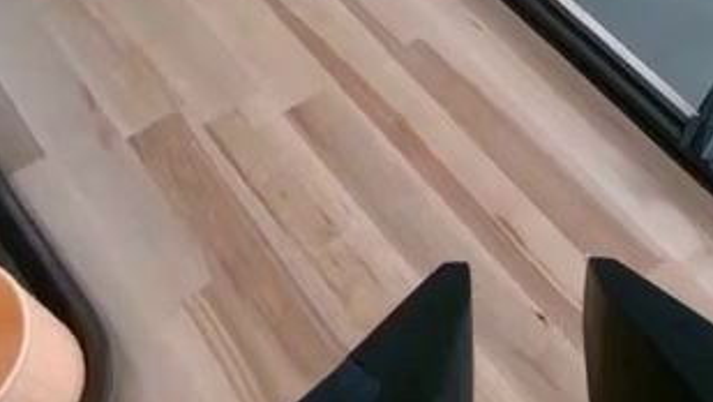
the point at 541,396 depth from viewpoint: 16.3 inches
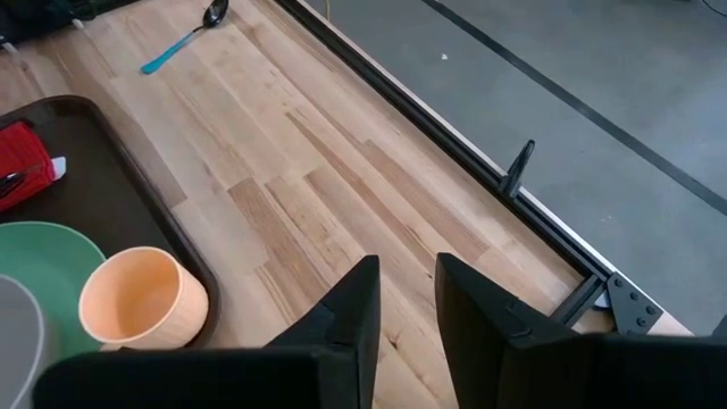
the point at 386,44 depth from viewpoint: 77.9 inches
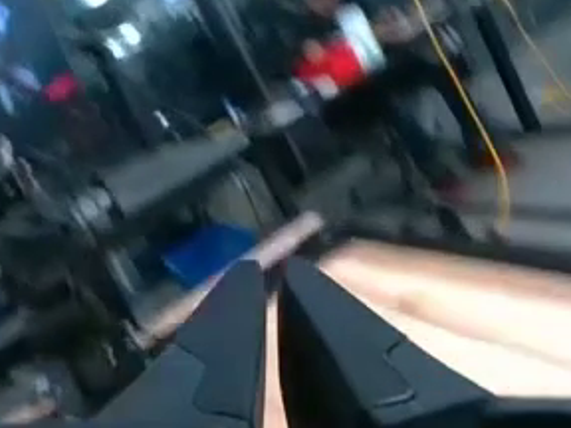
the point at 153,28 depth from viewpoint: 116.9 inches
